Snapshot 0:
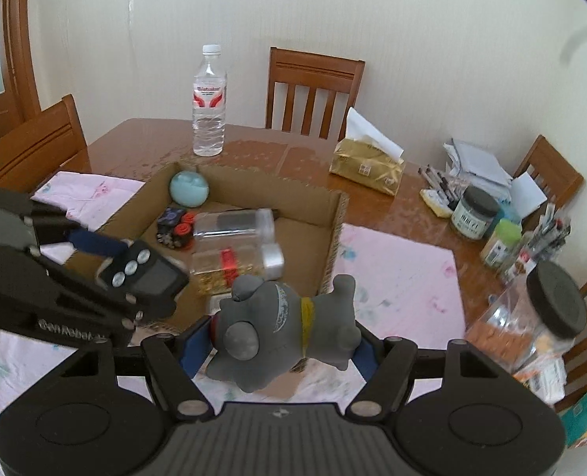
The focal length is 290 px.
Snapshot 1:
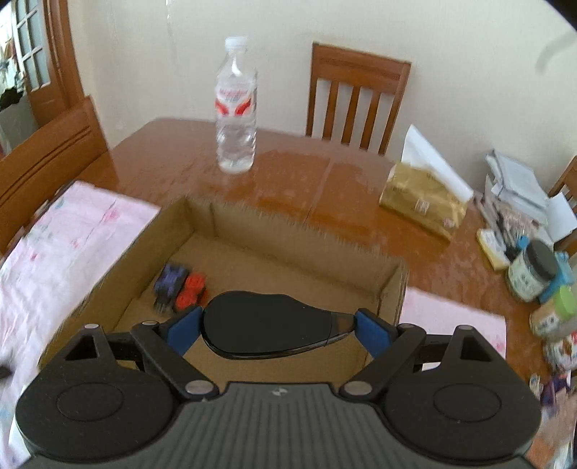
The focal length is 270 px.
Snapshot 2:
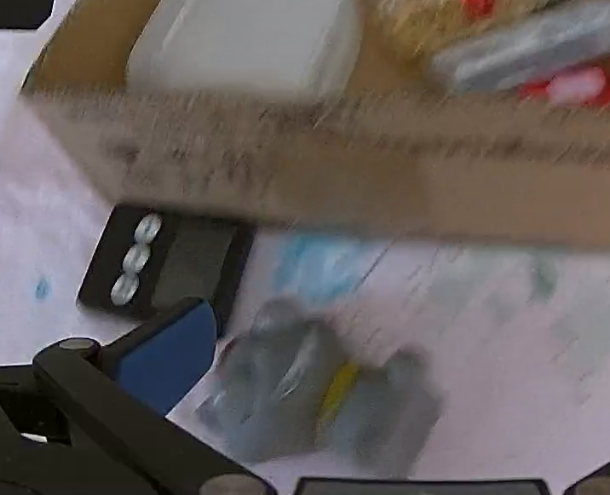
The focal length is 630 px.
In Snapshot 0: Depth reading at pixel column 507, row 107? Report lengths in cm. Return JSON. {"result_cm": 98.3}
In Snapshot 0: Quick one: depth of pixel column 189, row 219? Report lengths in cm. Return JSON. {"result_cm": 34.3}
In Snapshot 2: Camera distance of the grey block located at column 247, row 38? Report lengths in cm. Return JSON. {"result_cm": 23.9}
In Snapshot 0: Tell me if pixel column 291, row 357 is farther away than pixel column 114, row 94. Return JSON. {"result": false}
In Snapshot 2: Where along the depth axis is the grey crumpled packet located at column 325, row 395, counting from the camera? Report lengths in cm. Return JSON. {"result_cm": 18.7}
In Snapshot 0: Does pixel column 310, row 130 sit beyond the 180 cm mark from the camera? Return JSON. {"result": false}
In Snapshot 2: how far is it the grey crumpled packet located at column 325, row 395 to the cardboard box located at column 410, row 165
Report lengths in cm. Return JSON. {"result_cm": 7.6}
